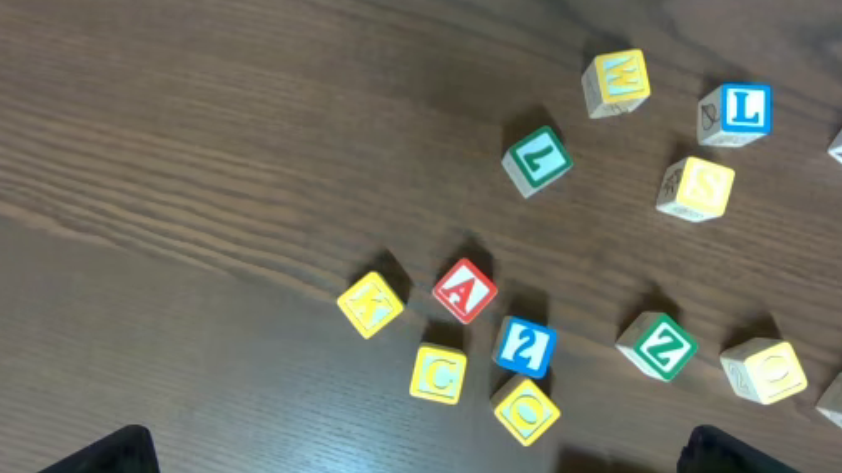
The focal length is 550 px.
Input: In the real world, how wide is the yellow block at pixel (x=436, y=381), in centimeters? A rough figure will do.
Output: Best guess: 3 cm.
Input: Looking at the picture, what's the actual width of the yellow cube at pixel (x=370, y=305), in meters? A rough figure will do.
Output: Probably around 0.03 m.
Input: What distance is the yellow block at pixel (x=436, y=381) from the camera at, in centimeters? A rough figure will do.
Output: Its depth is about 32 cm.
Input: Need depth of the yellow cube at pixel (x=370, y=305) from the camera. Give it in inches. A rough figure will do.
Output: About 13 in.
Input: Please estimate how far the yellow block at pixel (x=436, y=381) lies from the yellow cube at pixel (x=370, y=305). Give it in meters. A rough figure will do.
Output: Looks like 0.06 m.
